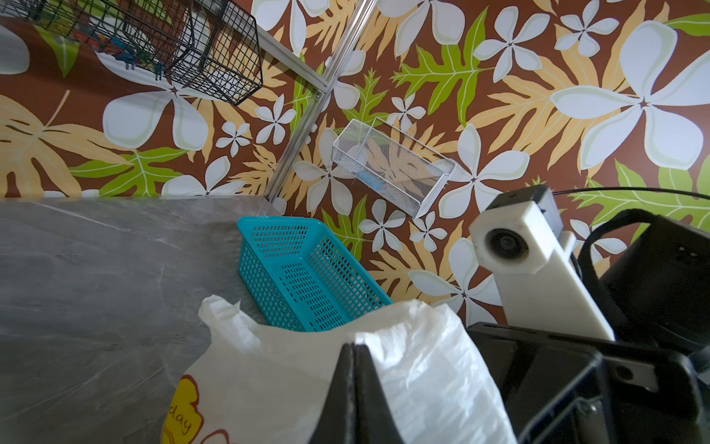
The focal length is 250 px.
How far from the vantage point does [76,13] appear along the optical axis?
32.9 centimetres

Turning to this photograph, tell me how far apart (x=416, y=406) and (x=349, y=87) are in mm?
790

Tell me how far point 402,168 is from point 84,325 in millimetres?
659

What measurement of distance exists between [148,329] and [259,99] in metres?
0.516

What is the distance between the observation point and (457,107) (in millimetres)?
621

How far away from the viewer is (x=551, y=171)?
549 millimetres

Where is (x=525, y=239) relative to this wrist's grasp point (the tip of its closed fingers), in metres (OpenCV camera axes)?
(0.090, -0.041, 0.034)

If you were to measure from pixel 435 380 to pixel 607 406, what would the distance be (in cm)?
7.8

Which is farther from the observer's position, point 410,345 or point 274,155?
point 274,155

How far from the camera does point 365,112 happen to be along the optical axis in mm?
730

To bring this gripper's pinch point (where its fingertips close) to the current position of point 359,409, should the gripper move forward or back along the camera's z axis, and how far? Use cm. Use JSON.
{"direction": "back", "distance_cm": 2.9}

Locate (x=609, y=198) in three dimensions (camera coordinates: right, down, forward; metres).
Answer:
(0.528, -0.041, 0.512)

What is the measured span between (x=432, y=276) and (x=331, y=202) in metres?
0.369

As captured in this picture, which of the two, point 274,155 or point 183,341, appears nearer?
point 183,341

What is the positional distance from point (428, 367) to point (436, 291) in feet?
2.060

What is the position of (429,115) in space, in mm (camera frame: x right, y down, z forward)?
(200, -254, 651)

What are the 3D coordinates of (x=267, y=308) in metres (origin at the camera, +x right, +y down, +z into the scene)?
(-0.154, 0.149, 0.448)

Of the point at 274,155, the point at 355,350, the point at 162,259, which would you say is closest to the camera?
the point at 355,350

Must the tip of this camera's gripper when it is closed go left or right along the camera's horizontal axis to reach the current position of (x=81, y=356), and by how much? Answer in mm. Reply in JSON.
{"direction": "left", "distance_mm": 312}

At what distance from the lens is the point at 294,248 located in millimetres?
643

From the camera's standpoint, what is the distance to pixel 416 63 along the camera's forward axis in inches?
25.88

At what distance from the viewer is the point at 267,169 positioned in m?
0.820

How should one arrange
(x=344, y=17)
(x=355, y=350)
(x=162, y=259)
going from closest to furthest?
(x=355, y=350) < (x=162, y=259) < (x=344, y=17)

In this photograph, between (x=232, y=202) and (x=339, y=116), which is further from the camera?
(x=339, y=116)

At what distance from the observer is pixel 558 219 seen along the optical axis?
5.22 inches

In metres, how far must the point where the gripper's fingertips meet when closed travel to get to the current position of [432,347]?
0.033

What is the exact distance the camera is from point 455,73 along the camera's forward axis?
2.028ft
